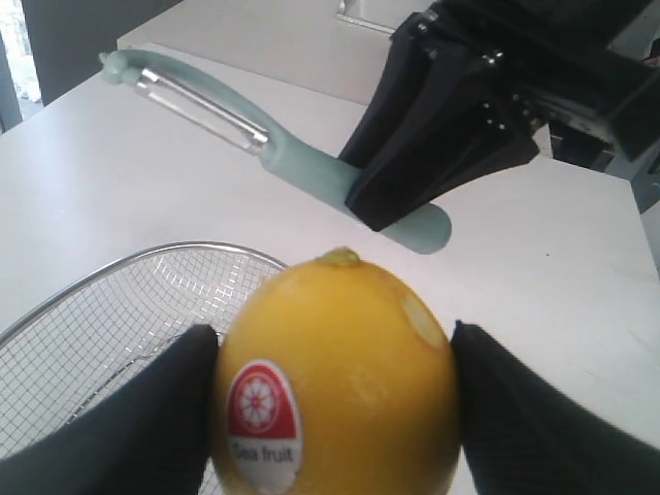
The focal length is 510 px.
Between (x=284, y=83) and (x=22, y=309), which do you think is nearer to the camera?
(x=22, y=309)

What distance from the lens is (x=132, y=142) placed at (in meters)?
0.623

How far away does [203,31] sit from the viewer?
925mm

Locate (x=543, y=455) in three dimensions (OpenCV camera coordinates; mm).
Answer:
(29, 32, 70)

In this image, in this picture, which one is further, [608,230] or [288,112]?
[288,112]

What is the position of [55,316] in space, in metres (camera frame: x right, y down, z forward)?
(-0.188, 0.063, 0.352)

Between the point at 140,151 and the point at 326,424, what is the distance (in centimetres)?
58.1

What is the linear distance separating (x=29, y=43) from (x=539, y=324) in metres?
1.300

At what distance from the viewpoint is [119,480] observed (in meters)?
0.064

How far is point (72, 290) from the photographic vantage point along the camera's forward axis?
13.80 inches

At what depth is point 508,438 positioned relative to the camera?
0.083 m

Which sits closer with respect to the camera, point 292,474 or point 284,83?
point 292,474

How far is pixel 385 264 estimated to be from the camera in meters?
0.526

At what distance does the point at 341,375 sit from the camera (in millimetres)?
93

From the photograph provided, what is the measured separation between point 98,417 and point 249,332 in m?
0.031

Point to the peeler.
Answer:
[300,170]

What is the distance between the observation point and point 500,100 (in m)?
0.162

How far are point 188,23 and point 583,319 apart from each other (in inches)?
32.23
